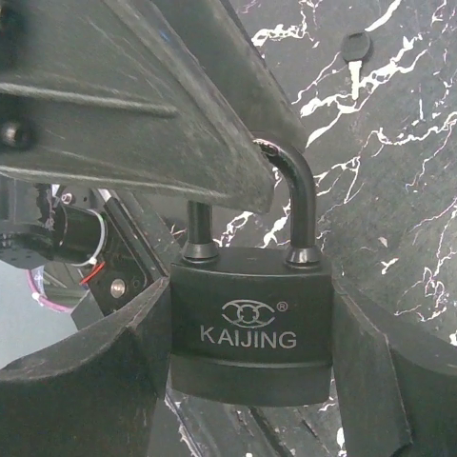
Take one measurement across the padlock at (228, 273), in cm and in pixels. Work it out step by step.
Physical size ≈ 4.9 cm
Opposite edges: (171, 273), (330, 273)
Size in pixels = 330 - 171 = 159 px
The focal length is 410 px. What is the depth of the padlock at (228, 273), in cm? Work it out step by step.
Depth = focal length × physical size / size in pixels = 410 × 4.9 / 159 = 12.6 cm
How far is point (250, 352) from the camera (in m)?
0.12
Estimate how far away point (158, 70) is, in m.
0.10
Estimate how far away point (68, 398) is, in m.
0.07
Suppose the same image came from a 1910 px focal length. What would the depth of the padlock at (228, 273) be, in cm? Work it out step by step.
Depth = focal length × physical size / size in pixels = 1910 × 4.9 / 159 = 58.9 cm
